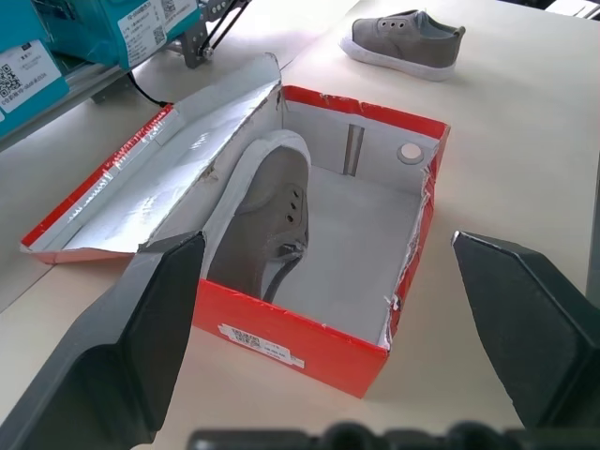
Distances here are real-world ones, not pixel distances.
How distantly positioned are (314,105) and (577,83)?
15.24 inches

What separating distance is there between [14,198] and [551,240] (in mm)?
510

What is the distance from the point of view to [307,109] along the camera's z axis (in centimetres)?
33.0

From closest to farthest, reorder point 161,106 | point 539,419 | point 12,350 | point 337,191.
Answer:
point 539,419
point 12,350
point 337,191
point 161,106

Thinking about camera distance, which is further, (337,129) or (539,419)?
(337,129)

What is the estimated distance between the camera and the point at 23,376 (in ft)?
0.849

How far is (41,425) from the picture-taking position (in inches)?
2.09

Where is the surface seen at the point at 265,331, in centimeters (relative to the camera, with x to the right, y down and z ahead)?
(-2.1, 6.4, 22.4)

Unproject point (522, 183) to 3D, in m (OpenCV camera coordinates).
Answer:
(0.222, -0.044, 0.365)

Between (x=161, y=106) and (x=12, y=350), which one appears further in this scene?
(x=161, y=106)

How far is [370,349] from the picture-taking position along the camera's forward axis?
0.184 meters

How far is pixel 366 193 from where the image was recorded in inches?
13.93

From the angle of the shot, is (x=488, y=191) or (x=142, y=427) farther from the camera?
(x=488, y=191)

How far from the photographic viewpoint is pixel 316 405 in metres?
0.244

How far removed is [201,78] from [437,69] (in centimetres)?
30.8

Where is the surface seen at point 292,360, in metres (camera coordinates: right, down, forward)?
(-0.005, 0.089, 0.244)

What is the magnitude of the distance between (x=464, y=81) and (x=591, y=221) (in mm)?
242

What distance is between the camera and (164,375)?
7.4 cm

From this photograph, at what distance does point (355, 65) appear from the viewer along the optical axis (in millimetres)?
505

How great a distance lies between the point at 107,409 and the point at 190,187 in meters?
0.187

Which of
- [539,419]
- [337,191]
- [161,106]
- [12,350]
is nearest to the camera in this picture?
[539,419]

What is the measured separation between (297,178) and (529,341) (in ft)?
0.758

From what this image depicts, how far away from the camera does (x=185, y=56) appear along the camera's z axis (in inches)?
19.39
